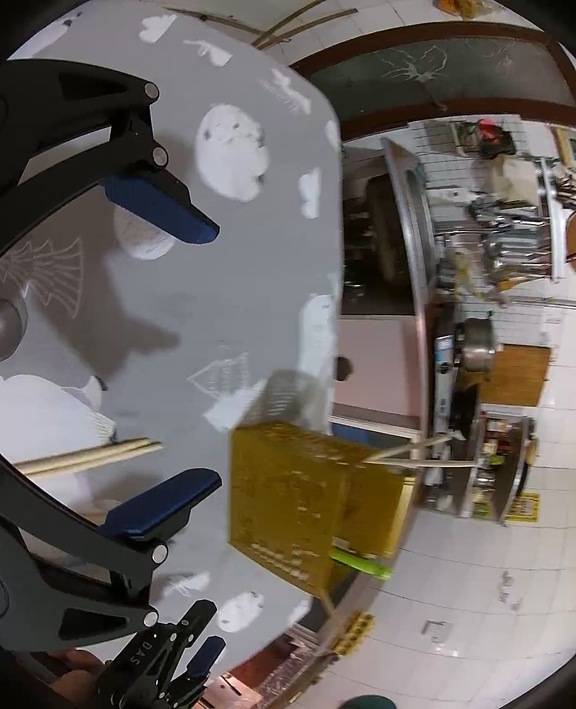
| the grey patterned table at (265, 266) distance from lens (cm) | 26.8 |
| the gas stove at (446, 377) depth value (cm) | 100.3 |
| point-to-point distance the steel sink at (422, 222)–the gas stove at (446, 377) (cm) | 62.6 |
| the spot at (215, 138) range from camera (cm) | 19.4 |
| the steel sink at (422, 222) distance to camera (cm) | 86.8 |
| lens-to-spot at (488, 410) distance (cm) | 145.1 |
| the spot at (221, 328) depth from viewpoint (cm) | 23.6 |
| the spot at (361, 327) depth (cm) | 108.7 |
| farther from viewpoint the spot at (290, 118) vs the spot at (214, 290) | spot at (290, 118) |
